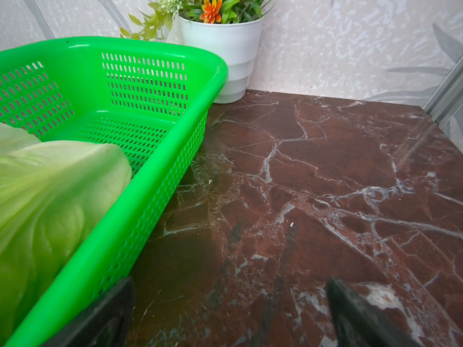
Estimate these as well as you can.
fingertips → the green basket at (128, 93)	12.0 in
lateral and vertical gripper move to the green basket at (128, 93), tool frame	left by 6.1 in and up by 2.3 in
